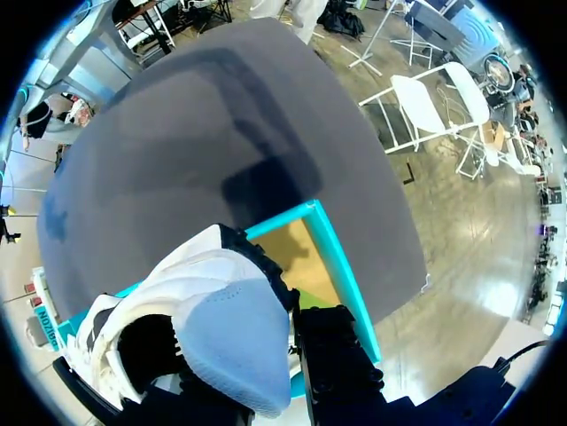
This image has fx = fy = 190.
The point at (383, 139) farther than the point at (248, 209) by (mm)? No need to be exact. 793
